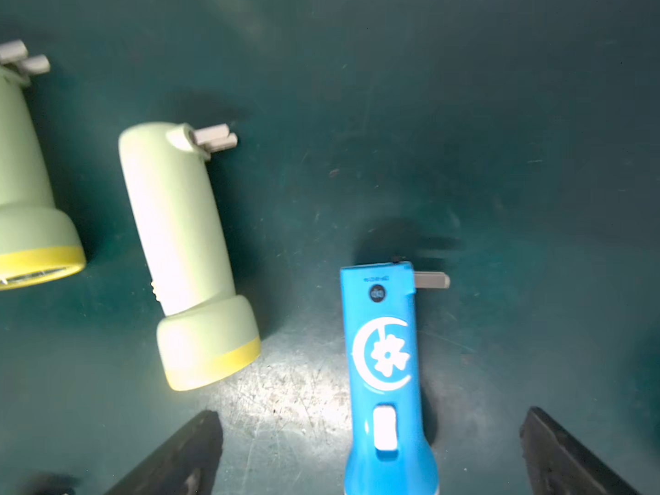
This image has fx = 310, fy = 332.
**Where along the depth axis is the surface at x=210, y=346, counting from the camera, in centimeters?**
Estimated at 15.7 cm.

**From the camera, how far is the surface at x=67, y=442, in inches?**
The camera is 9.3 in from the surface at x=67, y=442.

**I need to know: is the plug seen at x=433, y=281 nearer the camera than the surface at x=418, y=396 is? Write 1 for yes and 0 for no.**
0

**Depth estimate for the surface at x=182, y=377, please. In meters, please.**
I'd estimate 0.157 m.

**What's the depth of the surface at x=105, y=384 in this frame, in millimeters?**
About 224 mm.

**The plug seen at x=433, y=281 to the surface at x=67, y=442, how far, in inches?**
Roughly 10.8 in.

